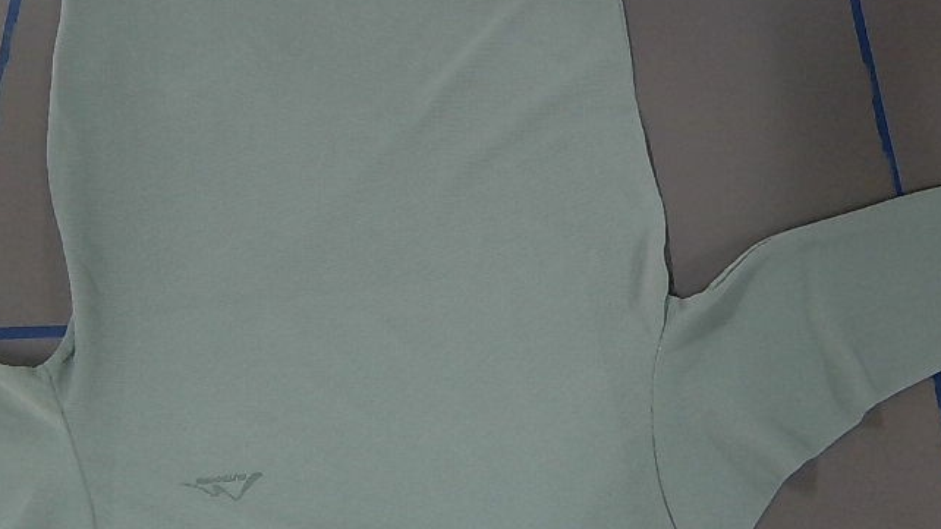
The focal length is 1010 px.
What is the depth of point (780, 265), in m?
0.858
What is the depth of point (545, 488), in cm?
77.7
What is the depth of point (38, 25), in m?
0.929
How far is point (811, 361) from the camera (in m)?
0.825
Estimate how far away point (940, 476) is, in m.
0.795
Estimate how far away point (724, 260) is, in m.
0.860
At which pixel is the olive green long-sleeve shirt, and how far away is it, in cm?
(377, 349), 81.4 cm
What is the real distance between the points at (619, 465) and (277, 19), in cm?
50.2
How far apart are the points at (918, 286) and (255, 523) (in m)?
0.571
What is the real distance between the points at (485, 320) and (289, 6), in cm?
35.8
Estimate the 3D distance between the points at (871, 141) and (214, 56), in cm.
60.4
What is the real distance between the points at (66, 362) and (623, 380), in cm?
43.8
